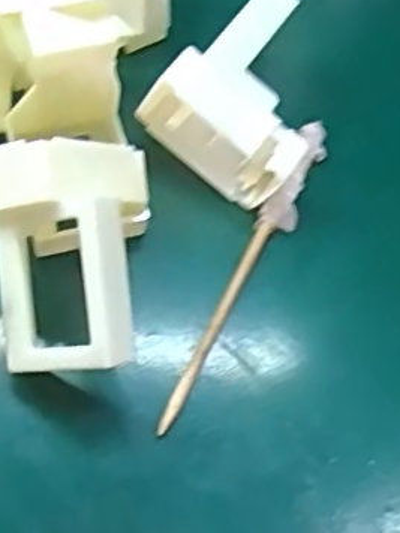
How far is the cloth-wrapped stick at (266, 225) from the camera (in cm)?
40.6
